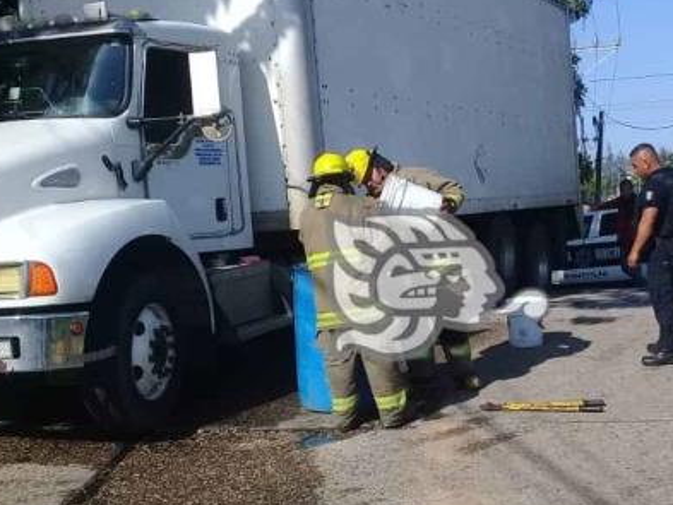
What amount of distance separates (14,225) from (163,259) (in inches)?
43.4

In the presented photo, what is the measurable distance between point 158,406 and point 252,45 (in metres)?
2.88

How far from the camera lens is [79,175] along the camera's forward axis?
6855 millimetres

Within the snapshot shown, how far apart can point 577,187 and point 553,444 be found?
9.68m

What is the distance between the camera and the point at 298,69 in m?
8.12

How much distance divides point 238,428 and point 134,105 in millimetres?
2259

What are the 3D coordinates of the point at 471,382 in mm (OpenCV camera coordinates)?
(945, 910, 7425)

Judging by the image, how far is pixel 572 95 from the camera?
49.1 feet

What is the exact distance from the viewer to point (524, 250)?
1355cm

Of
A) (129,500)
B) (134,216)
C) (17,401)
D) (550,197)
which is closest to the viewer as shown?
(129,500)

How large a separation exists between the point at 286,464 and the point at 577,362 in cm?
309

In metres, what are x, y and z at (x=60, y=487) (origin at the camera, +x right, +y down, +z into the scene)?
(-1.47, 1.26, 5.90)

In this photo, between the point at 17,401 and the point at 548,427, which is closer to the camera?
the point at 548,427

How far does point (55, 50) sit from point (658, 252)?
4479mm

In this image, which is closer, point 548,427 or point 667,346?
point 548,427

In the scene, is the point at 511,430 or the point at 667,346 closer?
the point at 511,430

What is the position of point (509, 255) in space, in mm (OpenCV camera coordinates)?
(2088, 41, 12834)

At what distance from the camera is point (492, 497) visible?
17.0 ft

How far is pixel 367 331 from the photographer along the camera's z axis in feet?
21.4

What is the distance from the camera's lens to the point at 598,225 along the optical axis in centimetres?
1730

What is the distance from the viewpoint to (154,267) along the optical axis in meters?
7.03

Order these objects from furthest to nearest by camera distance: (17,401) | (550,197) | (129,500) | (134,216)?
(550,197) → (17,401) → (134,216) → (129,500)

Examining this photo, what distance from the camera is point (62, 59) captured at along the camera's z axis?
7475 mm
